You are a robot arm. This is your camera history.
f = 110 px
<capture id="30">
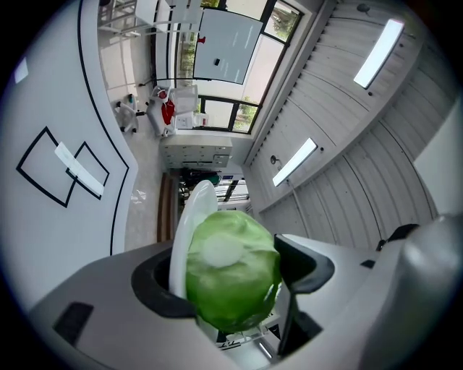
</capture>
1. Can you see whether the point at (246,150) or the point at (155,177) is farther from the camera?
the point at (246,150)
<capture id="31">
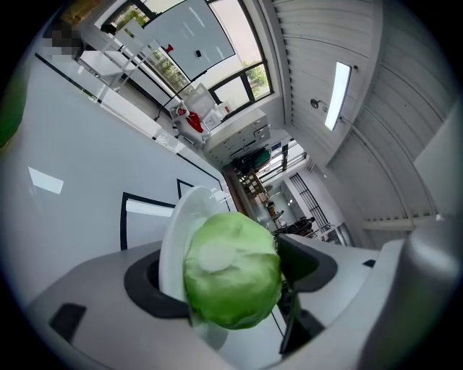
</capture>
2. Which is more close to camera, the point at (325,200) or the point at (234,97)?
the point at (234,97)
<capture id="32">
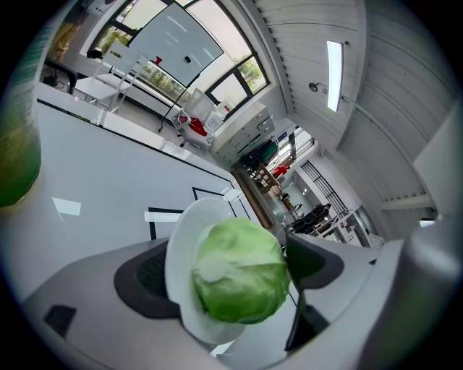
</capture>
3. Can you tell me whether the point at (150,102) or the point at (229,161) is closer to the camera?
the point at (150,102)
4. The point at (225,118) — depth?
2.75 m
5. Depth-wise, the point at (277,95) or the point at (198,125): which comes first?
the point at (198,125)
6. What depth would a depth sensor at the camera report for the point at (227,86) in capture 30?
1.97 m
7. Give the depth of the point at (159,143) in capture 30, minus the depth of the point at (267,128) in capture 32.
-0.56 m
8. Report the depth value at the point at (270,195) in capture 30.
2.98 m
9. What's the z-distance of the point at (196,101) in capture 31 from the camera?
1.17 m
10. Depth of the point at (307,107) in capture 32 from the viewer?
2.25 m
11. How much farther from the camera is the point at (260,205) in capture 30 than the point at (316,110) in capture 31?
1.50 m
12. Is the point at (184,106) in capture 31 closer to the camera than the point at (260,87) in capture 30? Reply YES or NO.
YES
